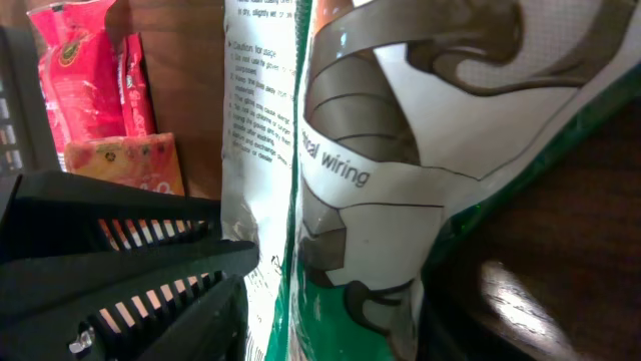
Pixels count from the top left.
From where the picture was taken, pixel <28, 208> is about 11.5 cm away.
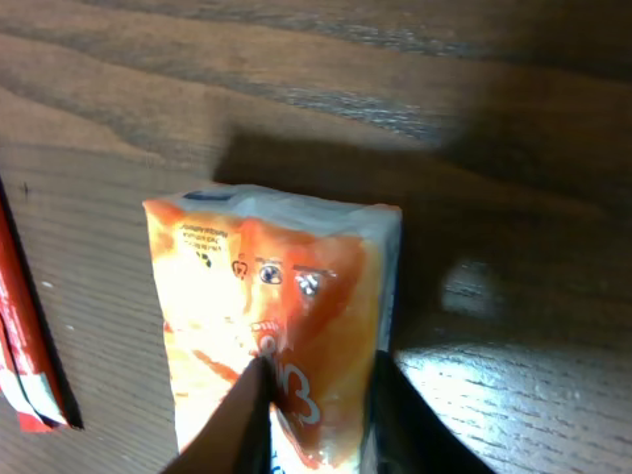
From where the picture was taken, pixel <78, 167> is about 12.7 cm away.
